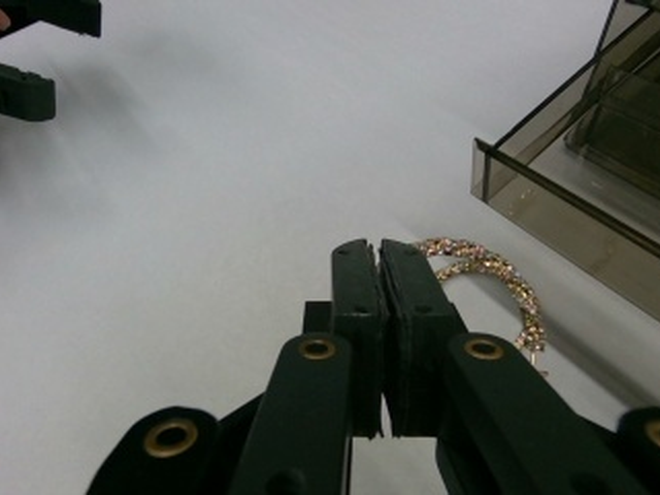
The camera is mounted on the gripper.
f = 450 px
Measured from the camera, the closer of pixel (118, 302) and pixel (574, 318) is pixel (574, 318).
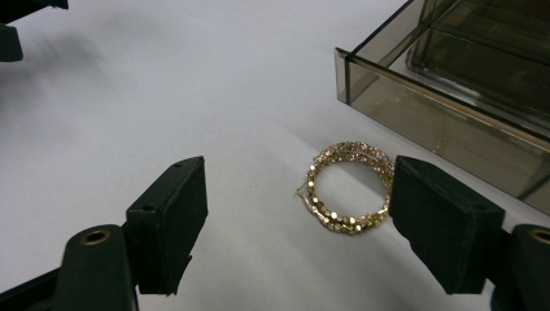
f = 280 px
Measured from the camera, the closer of pixel (135, 138) and pixel (339, 240) is pixel (339, 240).
